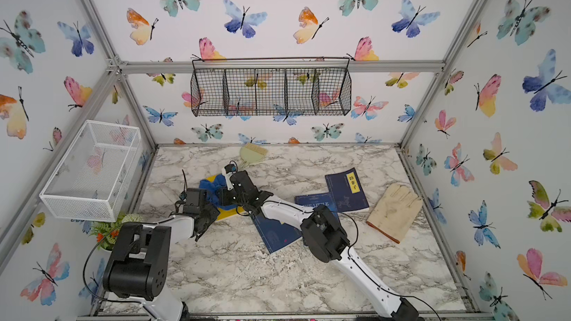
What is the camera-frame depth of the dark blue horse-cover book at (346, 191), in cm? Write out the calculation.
Real size: about 12.7 cm
Opposite edges: (331, 196), (361, 186)
Size in the image = sqrt((361 - 331)^2 + (196 - 186)^2) = 32 px
Focal length: about 260 px
Distance from the camera = focal length * real size / size in the image = 260 * 12.7 / 32 = 103.2 cm
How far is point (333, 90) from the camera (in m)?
1.006
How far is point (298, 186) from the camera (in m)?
1.091
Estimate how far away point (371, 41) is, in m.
0.909
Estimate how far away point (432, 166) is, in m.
1.073
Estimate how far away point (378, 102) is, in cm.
110.3
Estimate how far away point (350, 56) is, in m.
0.950
